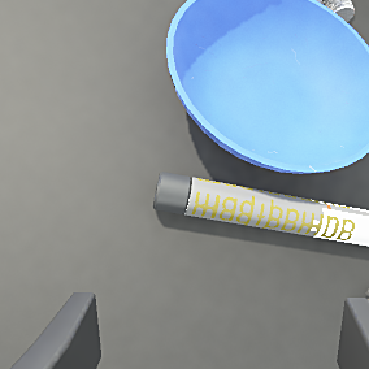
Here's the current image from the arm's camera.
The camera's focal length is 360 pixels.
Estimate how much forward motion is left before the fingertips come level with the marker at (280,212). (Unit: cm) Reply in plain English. In the gripper's forward direction, the gap from the tips to the marker at (280,212) measures 7.0 cm.
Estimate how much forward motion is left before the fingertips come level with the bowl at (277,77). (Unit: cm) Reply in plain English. In the gripper's forward direction, the gap from the tips to the bowl at (277,77) measures 14.3 cm.
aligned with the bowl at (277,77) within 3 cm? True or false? false
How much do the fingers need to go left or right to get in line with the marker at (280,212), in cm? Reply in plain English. In the left-right direction, the marker at (280,212) is displaced from the claw by 2.6 cm to the right.
